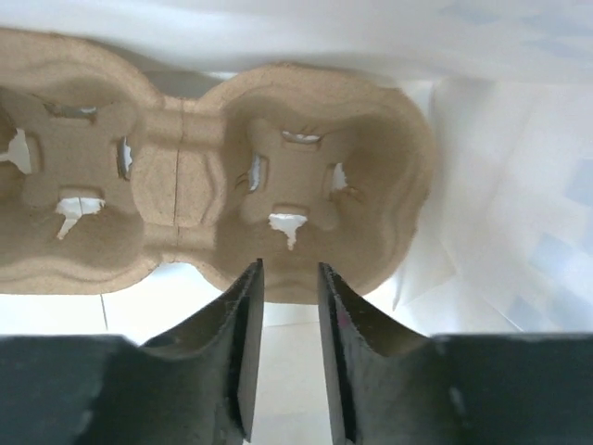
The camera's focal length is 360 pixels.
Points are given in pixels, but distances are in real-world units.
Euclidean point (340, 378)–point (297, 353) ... 0.180 meters
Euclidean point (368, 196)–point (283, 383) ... 0.155 meters
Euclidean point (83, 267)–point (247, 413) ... 0.107 meters
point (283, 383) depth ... 0.259 meters
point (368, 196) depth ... 0.186 meters
